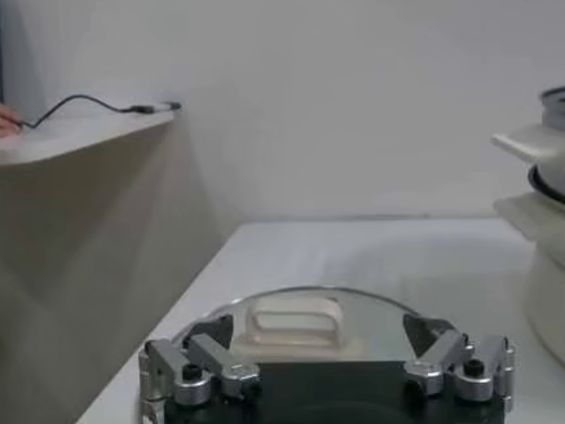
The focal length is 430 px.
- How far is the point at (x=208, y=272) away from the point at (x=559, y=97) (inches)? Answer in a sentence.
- Going straight from the point at (x=208, y=272) to the point at (x=559, y=97) covers 18.4 inches.
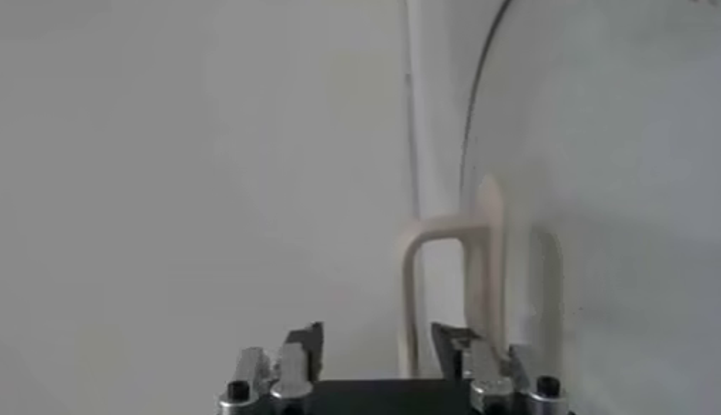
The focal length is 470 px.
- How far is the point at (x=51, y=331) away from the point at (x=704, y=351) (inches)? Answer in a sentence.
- Going straight from the point at (x=51, y=331) to the point at (x=704, y=351) covers 27.5 inches.
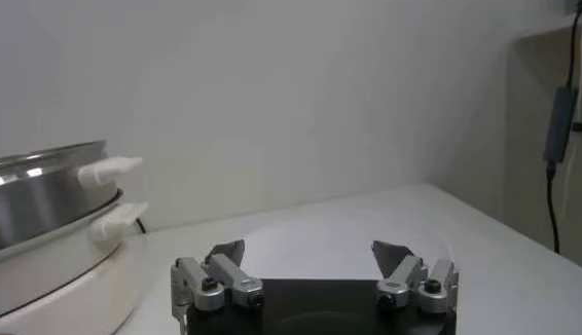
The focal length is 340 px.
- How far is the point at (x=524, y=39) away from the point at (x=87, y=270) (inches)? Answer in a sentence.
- Going straight from the point at (x=524, y=39) to the point at (x=87, y=270) covers 34.5 inches.
